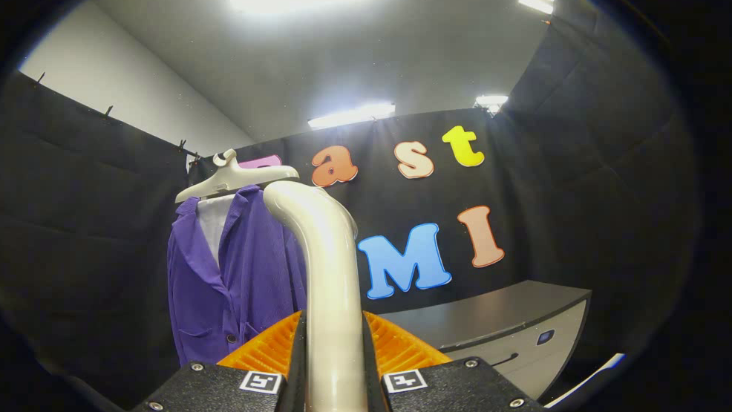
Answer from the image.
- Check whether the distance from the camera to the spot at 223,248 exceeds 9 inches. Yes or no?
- Yes
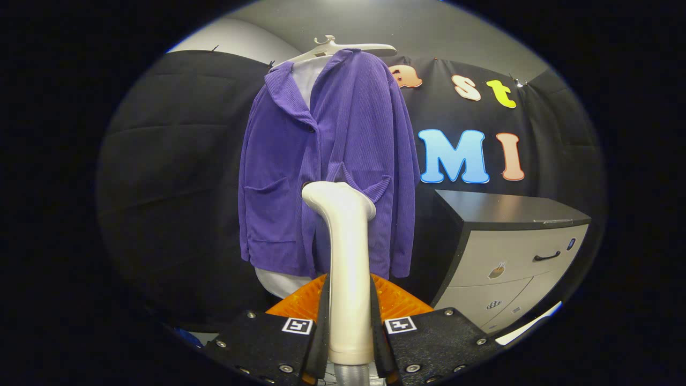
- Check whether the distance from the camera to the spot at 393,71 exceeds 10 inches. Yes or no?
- Yes
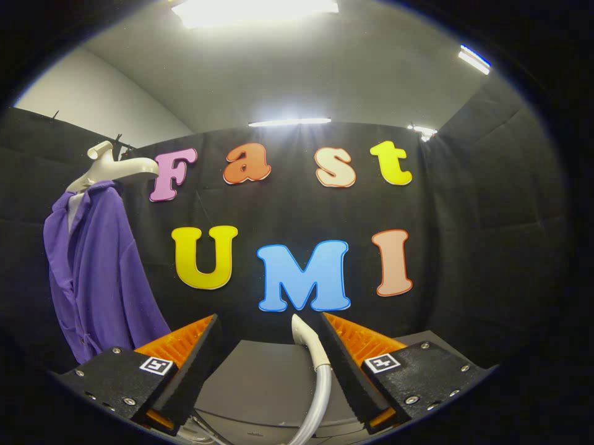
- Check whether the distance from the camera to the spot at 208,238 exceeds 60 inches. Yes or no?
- No
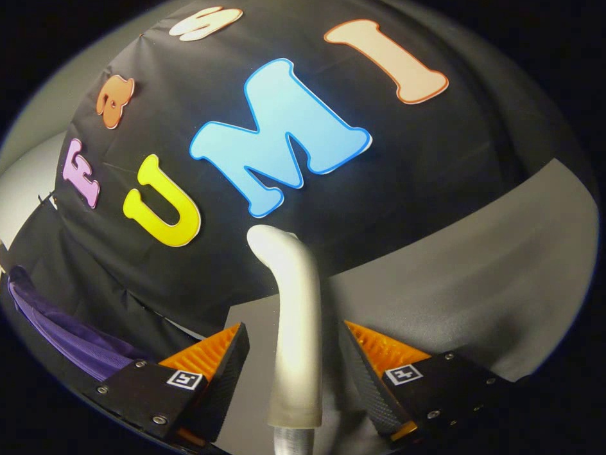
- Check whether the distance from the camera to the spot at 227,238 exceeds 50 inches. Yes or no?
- No
